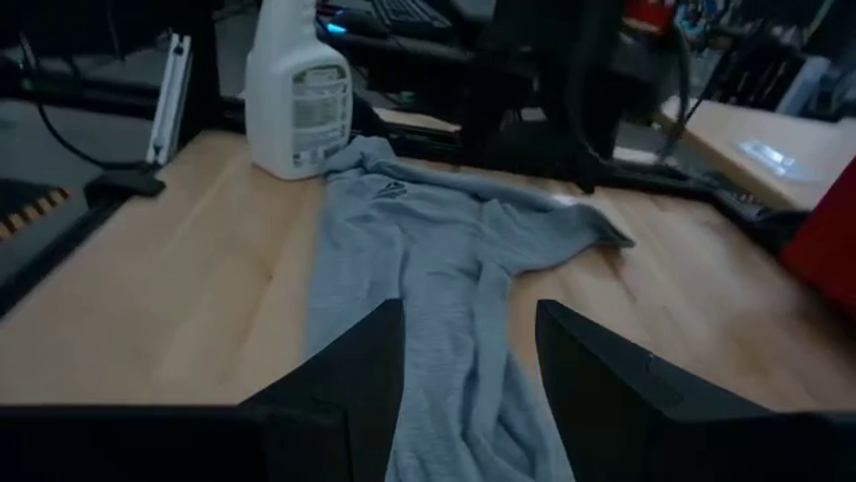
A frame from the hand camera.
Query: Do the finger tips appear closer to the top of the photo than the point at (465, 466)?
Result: yes
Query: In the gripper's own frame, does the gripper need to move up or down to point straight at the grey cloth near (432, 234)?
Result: down
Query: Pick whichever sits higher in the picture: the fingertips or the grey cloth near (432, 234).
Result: the grey cloth near (432, 234)
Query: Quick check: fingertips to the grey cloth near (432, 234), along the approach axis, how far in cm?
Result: 30.1
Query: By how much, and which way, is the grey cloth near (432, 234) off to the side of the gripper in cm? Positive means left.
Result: 0.8
